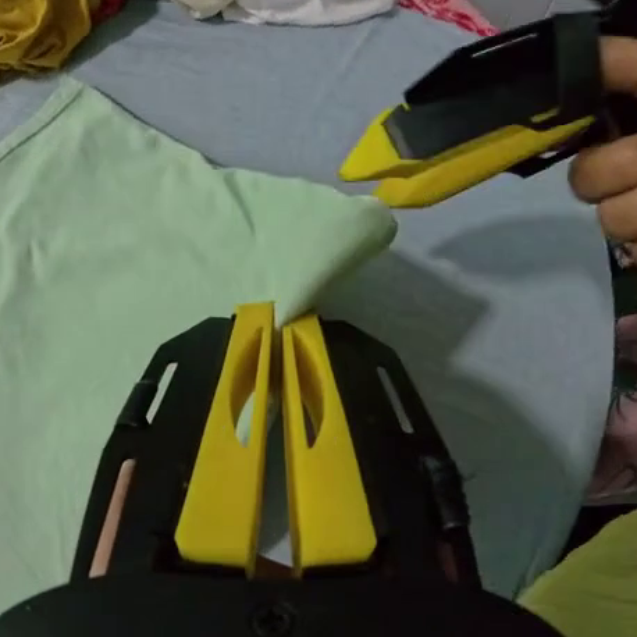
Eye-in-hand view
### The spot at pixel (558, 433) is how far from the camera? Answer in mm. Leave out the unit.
274

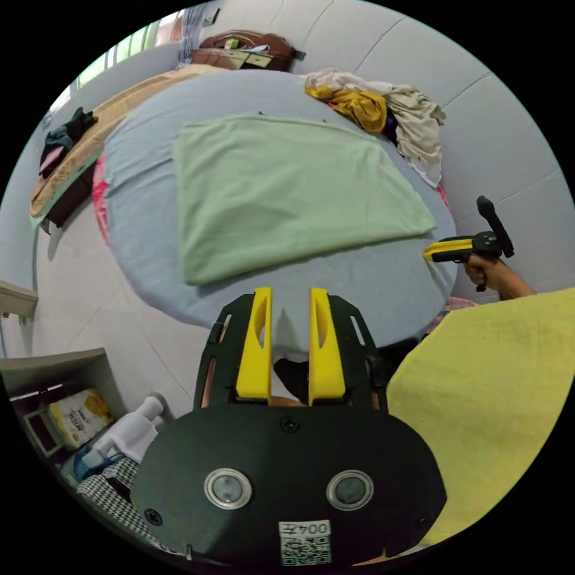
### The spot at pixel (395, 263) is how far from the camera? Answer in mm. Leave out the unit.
322

